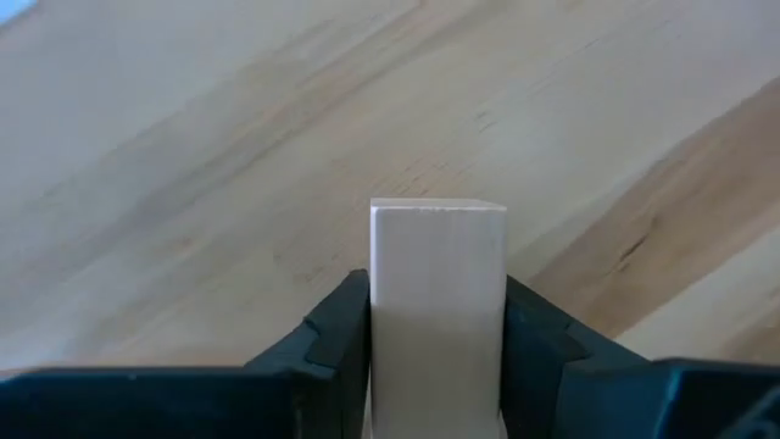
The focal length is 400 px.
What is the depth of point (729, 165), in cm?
13.0
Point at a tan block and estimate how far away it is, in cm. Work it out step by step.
Position in the image: (435, 281)
Opposite edges: (371, 318), (503, 318)
Span in the image = 503 - 371 = 132 px
Real span ~ 2.8 cm
Depth = focal length * real span / span in the image = 400 * 2.8 / 132 = 8.5 cm
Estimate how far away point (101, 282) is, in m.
0.111
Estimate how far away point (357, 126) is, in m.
0.115
